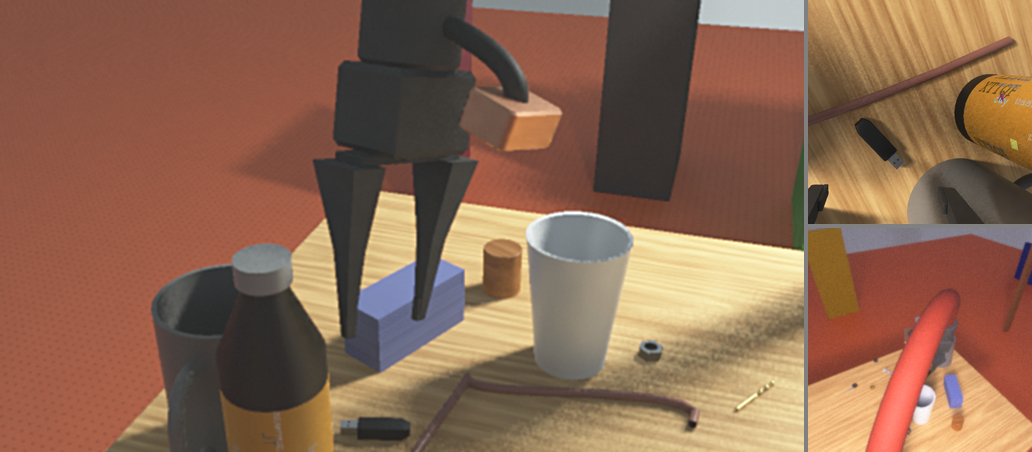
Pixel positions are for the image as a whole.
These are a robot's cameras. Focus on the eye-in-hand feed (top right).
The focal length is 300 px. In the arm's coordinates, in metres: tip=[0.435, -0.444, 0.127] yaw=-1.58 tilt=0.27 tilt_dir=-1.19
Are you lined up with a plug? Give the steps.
Plug: pixel (878, 142)
Where the gripper would land: (858, 148)
Error right in the image ≈ 0.013 m
Error up in the image ≈ 0.007 m
Image right, in the arm's axes = (cos(yaw), sin(yaw)) = (cos(-1.58), sin(-1.58)) = (-0.009, -1.000)
Image up, in the arm's axes = (-sin(yaw), cos(yaw)) = (1.000, -0.009)
Move = error right × image right + error up × image up = 0.013 × (-0.009, -1.000) + 0.007 × (1.000, -0.009) = (0.007, -0.013) m
Goal = tip + move = (0.435, -0.444) + (0.007, -0.013) = (0.442, -0.457) m
Distance to move = √(0.007² + (-0.013)²) = 0.015 m
Lined up (within 0.02 m)? 0.015 < 0.02, so yes
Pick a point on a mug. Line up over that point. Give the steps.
Mug: pixel (996, 209)
Where the gripper would land: (858, 148)
Error right in the image ≈ 0.066 m
Error up in the image ≈ -0.016 m
Image right, in the arm's axes = (cos(yaw), sin(yaw)) = (cos(-1.58), sin(-1.58)) = (-0.009, -1.000)
Image up, in the arm's axes = (-sin(yaw), cos(yaw)) = (1.000, -0.009)
Move = error right × image right + error up × image up = 0.066 × (-0.009, -1.000) + (-0.016) × (1.000, -0.009) = (-0.017, -0.066) m
Goal = tip + move = (0.435, -0.444) + (-0.017, -0.066) = (0.418, -0.510) m
Distance to move = √((-0.017)² + (-0.066)²) = 0.068 m
Lined up to begin with (within 0.02 m)? 0.068 ≥ 0.02, so no
